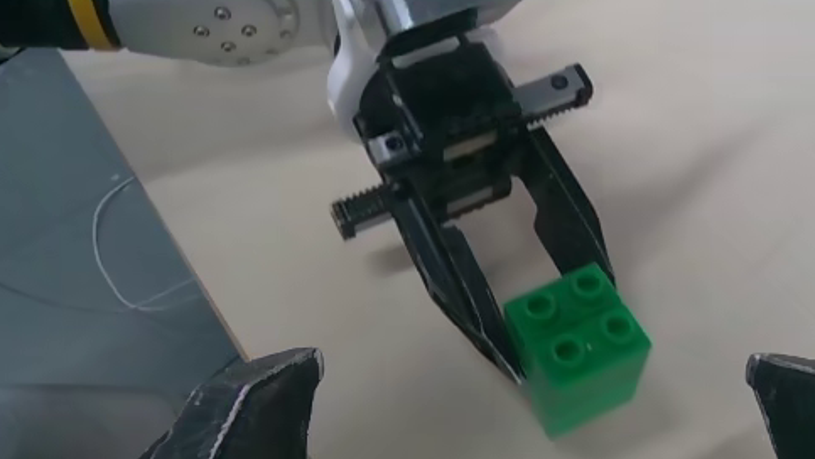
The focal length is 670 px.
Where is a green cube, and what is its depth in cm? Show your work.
Position in the image: (582, 345)
Edges: (525, 373), (634, 318)
Apparent size = √((634 - 525)² + (373 - 318)²) = 122 px
True size ≈ 3.4 cm
Depth = focal length × true size / apparent size = 670 × 3.4 / 122 = 18.7 cm
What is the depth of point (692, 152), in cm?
28.2
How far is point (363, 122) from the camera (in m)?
0.213
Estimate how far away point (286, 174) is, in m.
0.279
